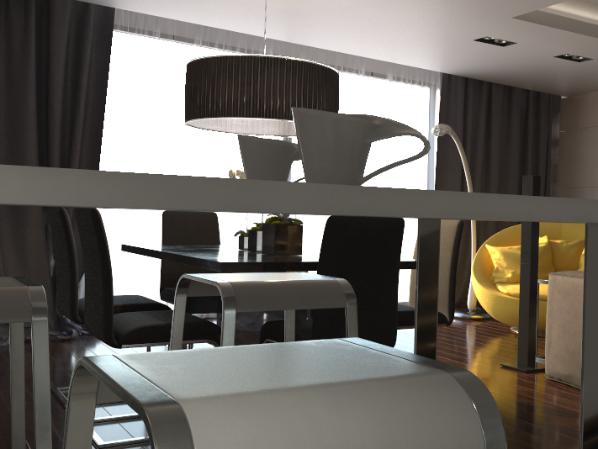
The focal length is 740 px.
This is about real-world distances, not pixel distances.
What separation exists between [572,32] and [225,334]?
5.01m

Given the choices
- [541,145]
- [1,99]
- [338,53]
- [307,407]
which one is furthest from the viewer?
[541,145]

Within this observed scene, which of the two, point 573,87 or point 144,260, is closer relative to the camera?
point 144,260

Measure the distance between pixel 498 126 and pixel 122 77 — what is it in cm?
416

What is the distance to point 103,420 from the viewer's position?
11.4 ft

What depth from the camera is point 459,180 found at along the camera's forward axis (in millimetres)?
7874

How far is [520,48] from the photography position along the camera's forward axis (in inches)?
250

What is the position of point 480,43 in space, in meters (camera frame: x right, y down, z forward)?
(1.57, -1.57, 6.25)

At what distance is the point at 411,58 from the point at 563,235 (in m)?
2.23

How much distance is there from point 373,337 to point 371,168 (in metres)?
4.83

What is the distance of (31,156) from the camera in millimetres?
5786

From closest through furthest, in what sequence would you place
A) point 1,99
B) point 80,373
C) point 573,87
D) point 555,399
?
point 80,373, point 555,399, point 1,99, point 573,87

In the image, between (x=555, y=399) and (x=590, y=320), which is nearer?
(x=590, y=320)

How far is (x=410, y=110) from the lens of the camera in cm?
801

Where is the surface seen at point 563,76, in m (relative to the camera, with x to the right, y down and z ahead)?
(2.75, -1.55, 7.44)

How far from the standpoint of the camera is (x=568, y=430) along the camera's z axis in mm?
3318

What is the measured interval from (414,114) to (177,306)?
646 centimetres

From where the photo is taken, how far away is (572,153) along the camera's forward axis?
8560 millimetres

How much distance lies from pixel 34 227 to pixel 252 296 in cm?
454

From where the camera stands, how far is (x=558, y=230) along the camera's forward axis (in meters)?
6.83

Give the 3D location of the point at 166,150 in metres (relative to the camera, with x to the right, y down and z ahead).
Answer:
(-1.13, -0.64, 6.55)

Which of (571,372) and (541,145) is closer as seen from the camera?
(571,372)

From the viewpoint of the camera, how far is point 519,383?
429cm
